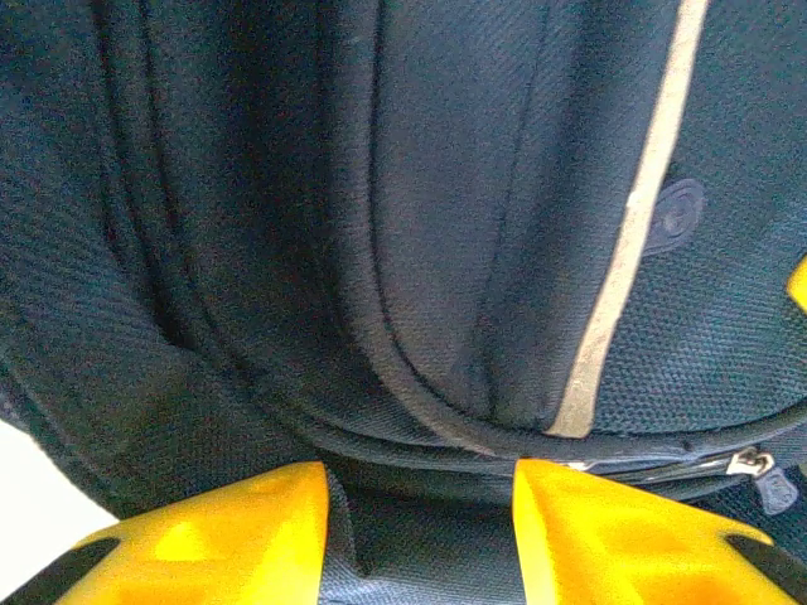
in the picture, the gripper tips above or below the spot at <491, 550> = above
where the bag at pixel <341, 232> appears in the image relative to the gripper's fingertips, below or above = above
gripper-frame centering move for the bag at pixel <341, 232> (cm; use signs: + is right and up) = (-1, 5)
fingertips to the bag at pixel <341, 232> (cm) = 5
